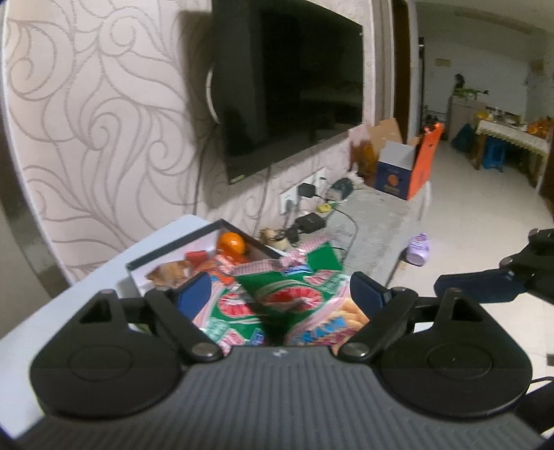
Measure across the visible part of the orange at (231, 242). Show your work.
True span ≈ 3.9 cm
Edge pixels: (218, 239), (245, 245)
Span in the image = √((245 − 218)² + (245 − 239)²) = 28 px
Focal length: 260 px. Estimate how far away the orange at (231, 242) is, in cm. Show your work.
Depth = focal length × true span ÷ span in the image = 260 × 3.9 ÷ 28 = 36.2 cm
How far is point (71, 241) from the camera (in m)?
0.40
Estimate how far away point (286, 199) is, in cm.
99.2
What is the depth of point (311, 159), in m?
1.07
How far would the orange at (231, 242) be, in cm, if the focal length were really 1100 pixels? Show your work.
Depth = focal length × true span ÷ span in the image = 1100 × 3.9 ÷ 28 = 153.2 cm
